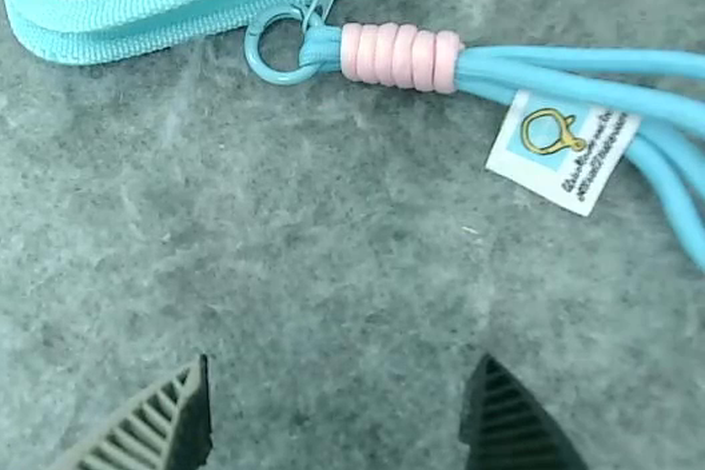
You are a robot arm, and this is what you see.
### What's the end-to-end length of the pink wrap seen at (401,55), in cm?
2.8 cm

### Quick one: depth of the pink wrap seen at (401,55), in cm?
14.7 cm

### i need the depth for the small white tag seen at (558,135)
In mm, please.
147 mm

